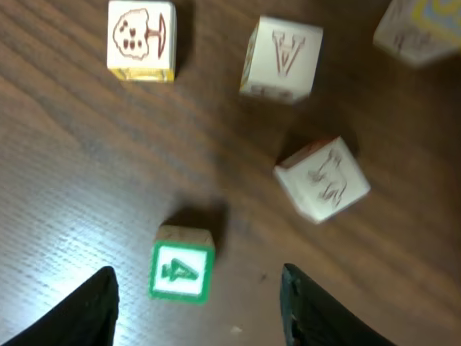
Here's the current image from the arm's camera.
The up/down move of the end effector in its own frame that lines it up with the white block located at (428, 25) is 2.8 in up.
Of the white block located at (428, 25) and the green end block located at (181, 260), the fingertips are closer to the green end block.
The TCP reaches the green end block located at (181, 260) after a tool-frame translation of 0.2 in left, 1.2 in down and 2.0 in forward.
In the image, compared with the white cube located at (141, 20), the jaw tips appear lower.
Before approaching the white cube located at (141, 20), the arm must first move 0.9 in left and 2.9 in up.
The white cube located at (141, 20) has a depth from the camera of 5.8 in.
